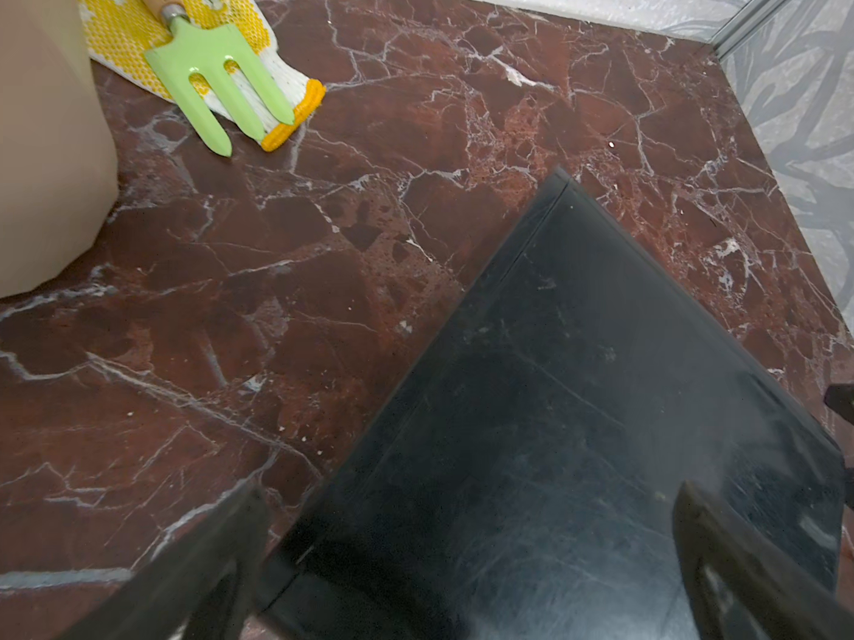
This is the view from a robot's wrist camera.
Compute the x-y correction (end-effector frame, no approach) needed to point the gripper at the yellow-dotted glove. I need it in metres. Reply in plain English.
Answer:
Slide 0.25 m left and 0.10 m up.
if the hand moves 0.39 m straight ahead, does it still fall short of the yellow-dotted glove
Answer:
No.
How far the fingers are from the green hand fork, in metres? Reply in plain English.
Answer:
The gap is 0.36 m.
